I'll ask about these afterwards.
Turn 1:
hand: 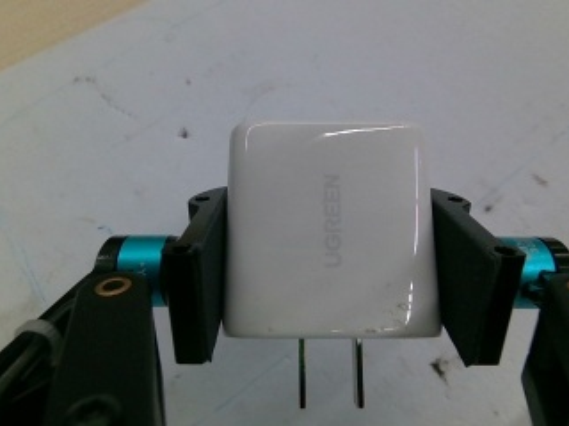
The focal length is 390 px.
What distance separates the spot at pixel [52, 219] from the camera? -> 17.7 cm
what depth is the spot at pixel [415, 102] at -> 20.0 cm
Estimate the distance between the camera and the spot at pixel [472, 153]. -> 18.8 cm
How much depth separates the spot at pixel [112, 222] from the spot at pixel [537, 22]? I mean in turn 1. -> 4.4 cm
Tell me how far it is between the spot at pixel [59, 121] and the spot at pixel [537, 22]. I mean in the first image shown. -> 27.0 cm
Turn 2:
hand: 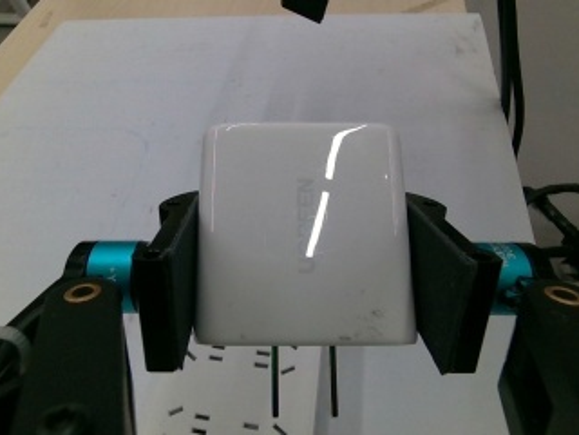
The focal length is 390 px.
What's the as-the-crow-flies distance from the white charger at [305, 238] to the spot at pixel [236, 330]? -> 2.2 cm
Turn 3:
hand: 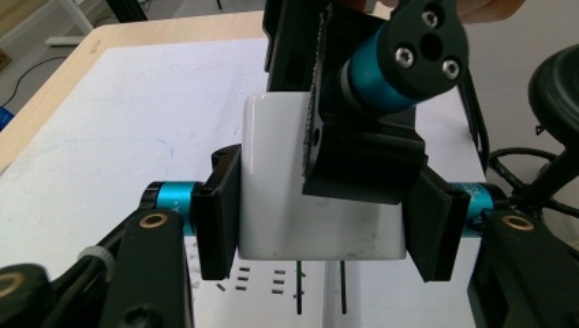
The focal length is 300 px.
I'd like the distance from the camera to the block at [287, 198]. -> 8.4 cm
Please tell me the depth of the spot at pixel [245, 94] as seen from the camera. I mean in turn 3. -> 35.8 cm
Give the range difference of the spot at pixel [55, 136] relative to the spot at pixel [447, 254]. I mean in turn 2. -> 29.2 cm
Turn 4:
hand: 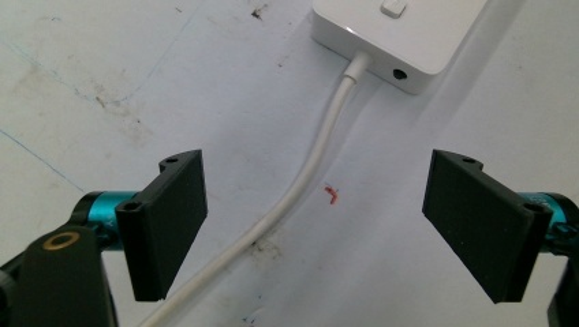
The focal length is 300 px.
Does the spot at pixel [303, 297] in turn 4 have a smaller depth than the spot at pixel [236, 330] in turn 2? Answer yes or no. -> no
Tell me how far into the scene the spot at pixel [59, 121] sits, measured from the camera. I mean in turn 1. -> 19.6 cm
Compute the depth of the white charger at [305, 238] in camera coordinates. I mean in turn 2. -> 7.6 cm
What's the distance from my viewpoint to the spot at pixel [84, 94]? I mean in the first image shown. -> 20.3 cm
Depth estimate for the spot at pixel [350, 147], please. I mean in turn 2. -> 8.1 cm
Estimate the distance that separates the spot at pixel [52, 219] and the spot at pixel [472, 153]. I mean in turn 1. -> 20.2 cm
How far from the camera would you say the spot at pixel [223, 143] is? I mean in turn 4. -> 19.7 cm
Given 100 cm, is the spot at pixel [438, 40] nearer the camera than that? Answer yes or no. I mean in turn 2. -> yes
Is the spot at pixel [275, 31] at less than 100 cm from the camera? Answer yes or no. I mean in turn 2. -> yes
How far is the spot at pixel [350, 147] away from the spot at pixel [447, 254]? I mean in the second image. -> 2.8 cm
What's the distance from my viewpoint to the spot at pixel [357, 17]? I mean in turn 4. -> 17.1 cm
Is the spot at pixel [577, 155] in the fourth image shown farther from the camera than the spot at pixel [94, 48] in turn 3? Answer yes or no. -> no
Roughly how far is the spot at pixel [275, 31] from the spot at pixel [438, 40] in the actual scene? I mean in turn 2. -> 16.8 cm
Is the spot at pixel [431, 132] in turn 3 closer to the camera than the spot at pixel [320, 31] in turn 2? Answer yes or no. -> yes
